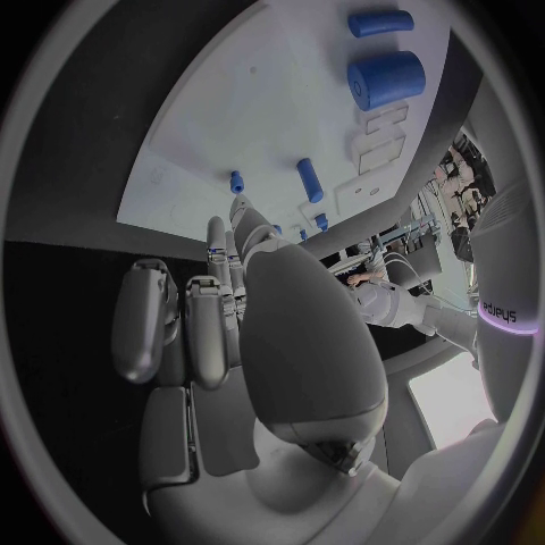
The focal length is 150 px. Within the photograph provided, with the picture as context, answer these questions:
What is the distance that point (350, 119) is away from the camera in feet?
0.369

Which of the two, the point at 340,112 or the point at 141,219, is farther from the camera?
the point at 141,219

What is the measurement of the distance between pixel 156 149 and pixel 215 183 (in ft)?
0.227

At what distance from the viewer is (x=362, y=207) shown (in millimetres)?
316

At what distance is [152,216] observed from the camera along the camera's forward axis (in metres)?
0.149

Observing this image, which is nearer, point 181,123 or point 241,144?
point 181,123

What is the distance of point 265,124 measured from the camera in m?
0.107

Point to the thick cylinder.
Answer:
(385, 80)

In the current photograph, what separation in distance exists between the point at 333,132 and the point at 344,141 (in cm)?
2.3

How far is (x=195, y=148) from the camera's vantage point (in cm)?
10.5

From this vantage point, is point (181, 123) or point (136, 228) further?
point (136, 228)

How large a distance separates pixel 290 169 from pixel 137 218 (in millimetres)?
191

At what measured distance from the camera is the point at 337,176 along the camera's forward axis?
0.195 m

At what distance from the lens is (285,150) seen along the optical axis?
138 mm

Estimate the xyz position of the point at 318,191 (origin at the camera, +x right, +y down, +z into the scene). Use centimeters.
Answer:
(4.8, -6.2, 13.5)

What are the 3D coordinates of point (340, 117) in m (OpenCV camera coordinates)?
(0.070, -0.120, 0.110)

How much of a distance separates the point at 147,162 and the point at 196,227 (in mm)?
116

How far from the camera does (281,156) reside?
0.469 feet
